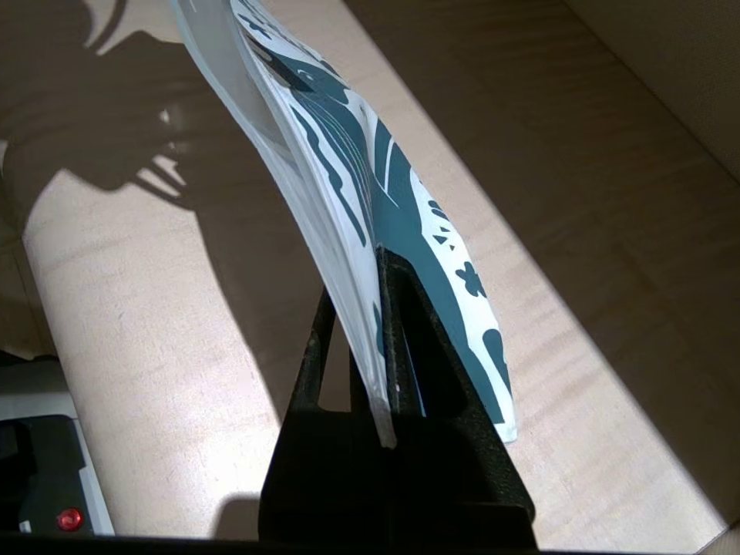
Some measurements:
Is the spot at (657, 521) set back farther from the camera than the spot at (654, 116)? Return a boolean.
false
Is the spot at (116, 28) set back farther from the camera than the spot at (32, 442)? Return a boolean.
false
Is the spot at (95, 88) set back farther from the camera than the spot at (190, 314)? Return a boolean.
true
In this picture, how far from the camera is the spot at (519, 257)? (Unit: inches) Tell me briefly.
Roughly 9.7 inches.
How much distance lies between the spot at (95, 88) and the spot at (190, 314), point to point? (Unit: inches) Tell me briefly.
Around 5.3 inches.
